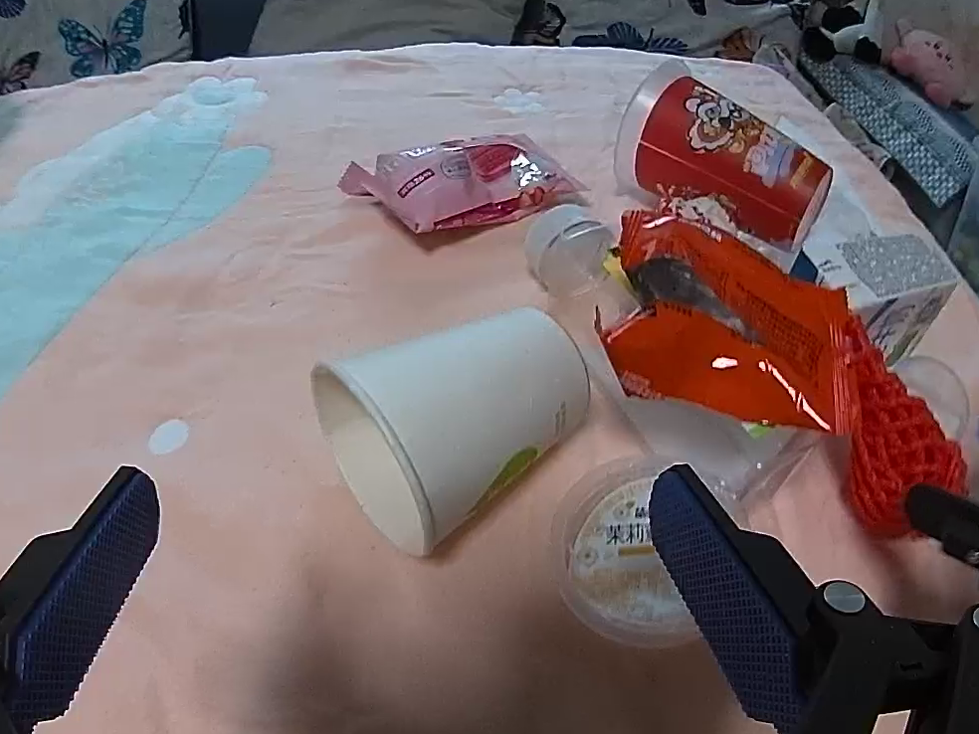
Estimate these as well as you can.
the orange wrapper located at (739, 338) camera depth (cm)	18.4
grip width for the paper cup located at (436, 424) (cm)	6.1
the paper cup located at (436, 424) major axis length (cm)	9.9
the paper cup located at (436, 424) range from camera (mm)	184
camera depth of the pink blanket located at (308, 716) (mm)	164
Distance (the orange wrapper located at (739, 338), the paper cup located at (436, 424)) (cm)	10.6
